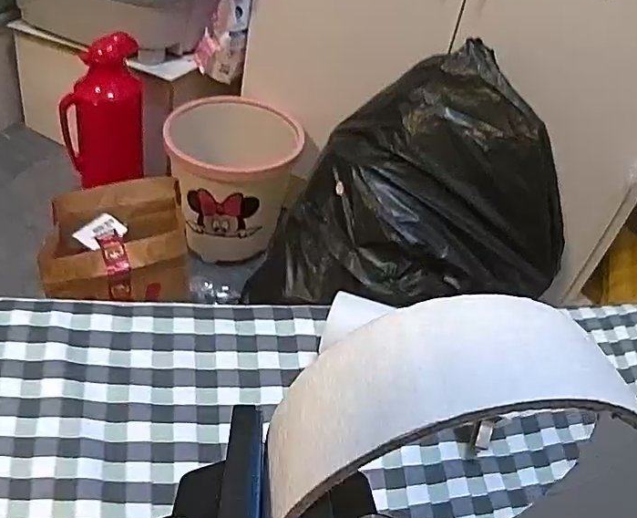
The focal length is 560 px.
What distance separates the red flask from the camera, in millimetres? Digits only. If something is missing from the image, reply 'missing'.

845

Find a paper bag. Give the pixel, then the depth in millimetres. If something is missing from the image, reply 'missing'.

x=115, y=248, 661 mm

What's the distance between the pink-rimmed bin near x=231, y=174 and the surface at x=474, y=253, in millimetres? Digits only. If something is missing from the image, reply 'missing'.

381

